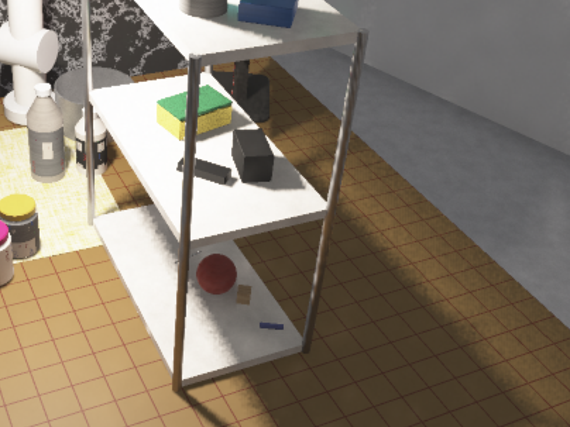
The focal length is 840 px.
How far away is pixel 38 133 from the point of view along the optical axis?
1.526m

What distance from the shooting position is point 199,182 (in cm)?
117.3

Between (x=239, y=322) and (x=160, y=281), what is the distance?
157 millimetres

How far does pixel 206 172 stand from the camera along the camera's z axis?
3.842 feet

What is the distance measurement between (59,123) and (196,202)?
20.78 inches

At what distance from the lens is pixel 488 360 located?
136.3cm

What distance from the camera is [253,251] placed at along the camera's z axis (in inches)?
59.32

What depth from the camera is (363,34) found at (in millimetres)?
997

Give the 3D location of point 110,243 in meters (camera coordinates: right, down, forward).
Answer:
(-0.306, 0.053, 1.452)

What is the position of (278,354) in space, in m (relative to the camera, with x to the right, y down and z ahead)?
(-0.011, 0.217, 1.299)

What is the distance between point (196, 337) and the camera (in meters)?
1.297

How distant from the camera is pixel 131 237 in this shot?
1471 mm

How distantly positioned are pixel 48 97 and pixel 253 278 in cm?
51.1

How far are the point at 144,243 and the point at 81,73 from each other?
20.68 inches
